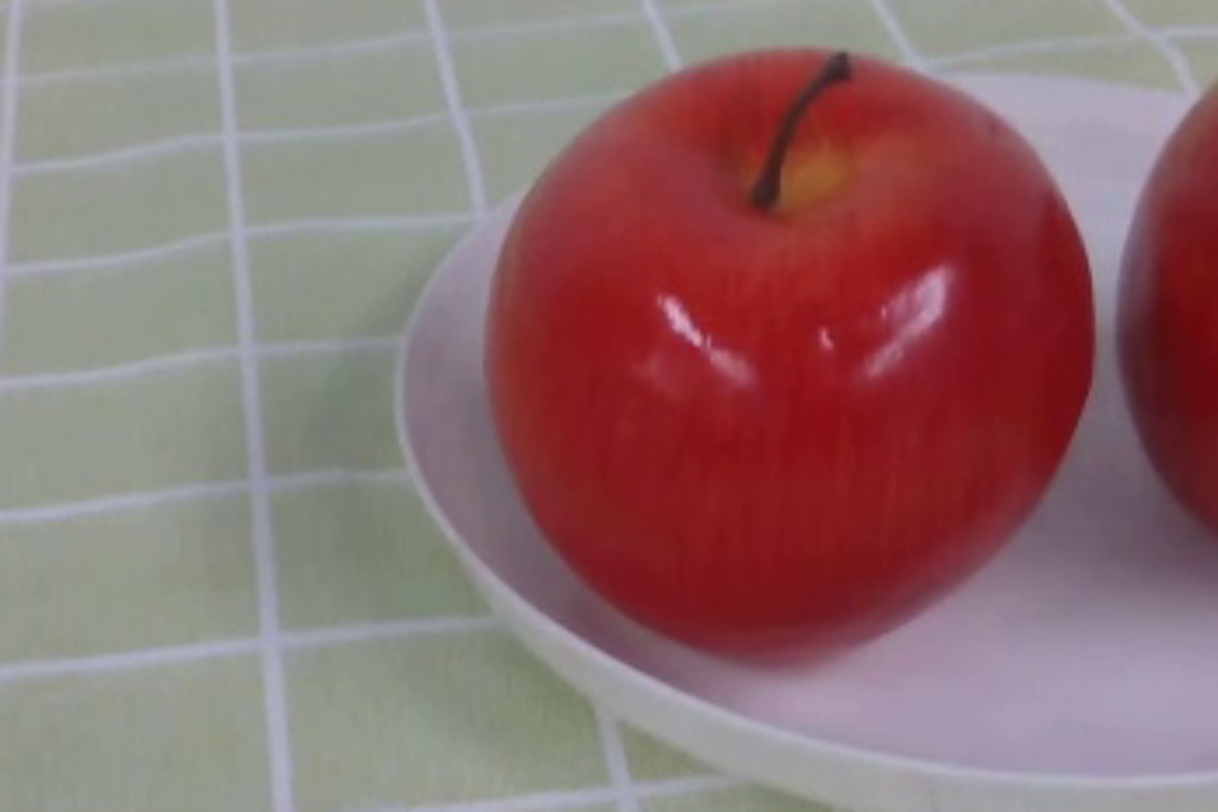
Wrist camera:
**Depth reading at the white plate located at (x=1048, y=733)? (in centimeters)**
29.7

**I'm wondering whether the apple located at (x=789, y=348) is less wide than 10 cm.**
yep

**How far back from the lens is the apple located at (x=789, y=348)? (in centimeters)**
26.2

